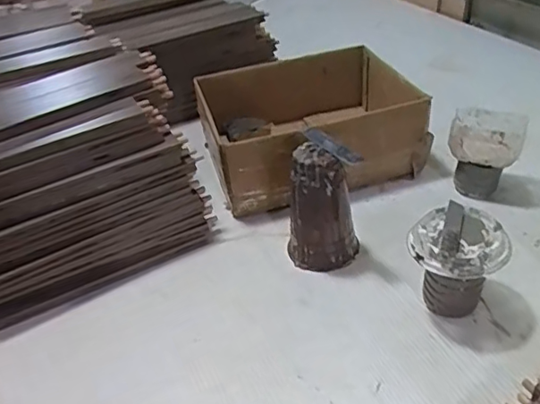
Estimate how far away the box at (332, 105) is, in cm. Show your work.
Opposite edges: (206, 148), (431, 97)
True span ~ 37.0 cm
Span in the image = sqrt((431 - 206)**2 + (148 - 97)**2) = 231 px
Focal length ~ 550 px
Distance = focal length * true span / span in the image = 550 * 37.0 / 231 = 88.1 cm
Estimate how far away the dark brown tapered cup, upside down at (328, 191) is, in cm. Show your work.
Opposite edges: (318, 129), (315, 271)
True span ~ 18.1 cm
Span in the image = sqrt((318 - 315)**2 + (271 - 129)**2) = 142 px
Distance = focal length * true span / span in the image = 550 * 18.1 / 142 = 70.1 cm
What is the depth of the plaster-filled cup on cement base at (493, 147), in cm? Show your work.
Opposite edges: (485, 108), (485, 199)
True span ~ 13.2 cm
Span in the image = 199 - 108 = 91 px
Distance = focal length * true span / span in the image = 550 * 13.2 / 91 = 79.8 cm
